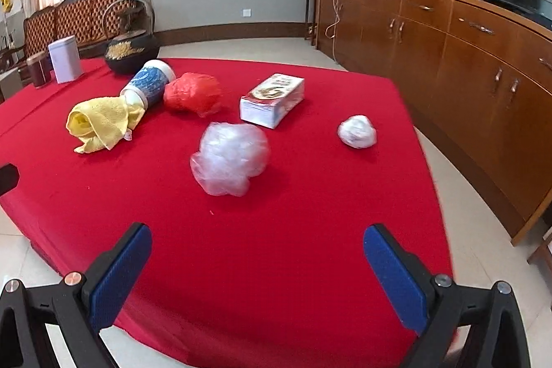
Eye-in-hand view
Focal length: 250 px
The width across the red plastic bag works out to 5.5 cm.
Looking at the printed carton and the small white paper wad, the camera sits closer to the small white paper wad.
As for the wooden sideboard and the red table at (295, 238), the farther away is the wooden sideboard.
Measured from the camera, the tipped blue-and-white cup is 37.2 cm away.
